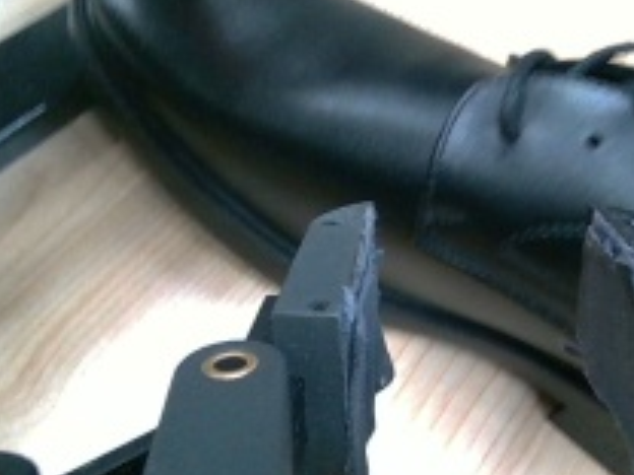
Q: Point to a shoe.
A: (379, 80)
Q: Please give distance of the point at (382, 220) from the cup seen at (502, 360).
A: not found
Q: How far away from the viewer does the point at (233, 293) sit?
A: 0.207 meters
